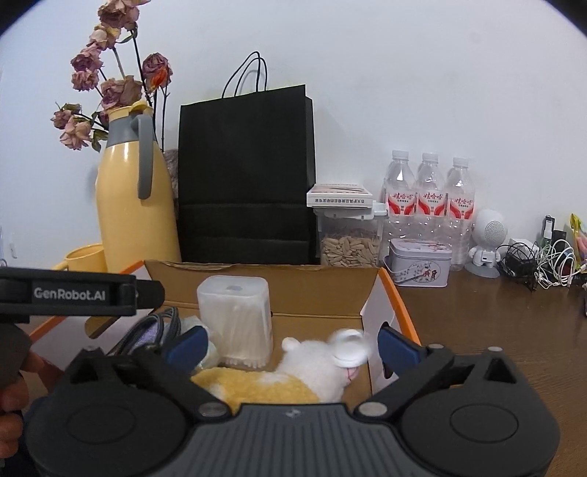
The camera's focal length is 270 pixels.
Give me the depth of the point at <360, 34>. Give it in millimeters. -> ~402 mm
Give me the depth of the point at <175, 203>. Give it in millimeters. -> ~489 mm
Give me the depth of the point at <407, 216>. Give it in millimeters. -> ~467 mm
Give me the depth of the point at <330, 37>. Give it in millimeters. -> ~417 mm
